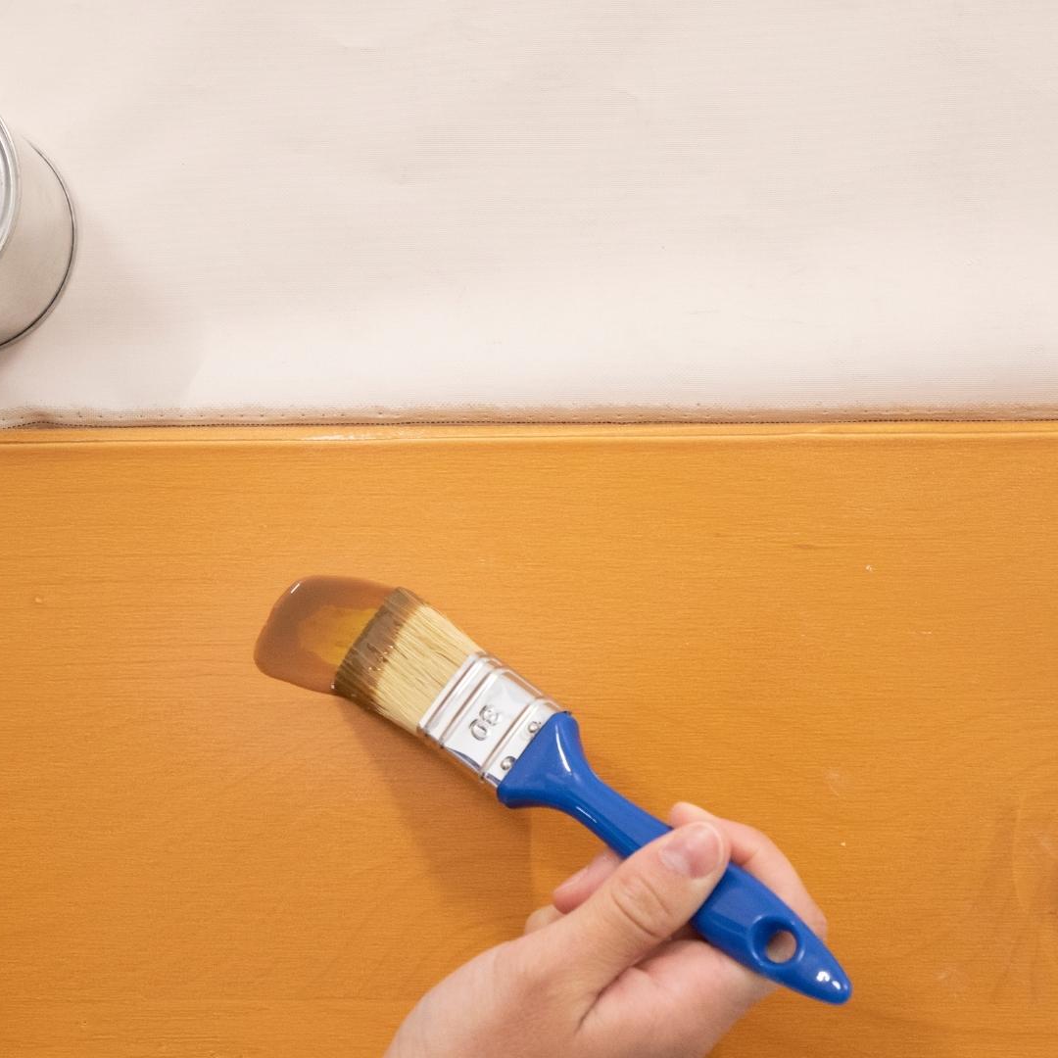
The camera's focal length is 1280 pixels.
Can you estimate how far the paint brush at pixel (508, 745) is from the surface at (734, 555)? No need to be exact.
The distance from the surface at (734, 555) to the paint brush at pixel (508, 745) is 11 cm.
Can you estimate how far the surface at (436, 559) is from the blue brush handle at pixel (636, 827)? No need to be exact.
The distance from the blue brush handle at pixel (636, 827) to the surface at (436, 559) is 12 cm.
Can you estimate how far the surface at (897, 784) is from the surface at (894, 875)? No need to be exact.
The distance from the surface at (894, 875) to the surface at (897, 784) is 3 cm.
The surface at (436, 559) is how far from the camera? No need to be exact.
The surface at (436, 559) is at a depth of 45 cm.
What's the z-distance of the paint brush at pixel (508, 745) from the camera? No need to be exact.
The distance from the camera to the paint brush at pixel (508, 745) is 42 cm.
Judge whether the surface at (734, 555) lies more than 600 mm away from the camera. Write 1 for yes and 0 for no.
0
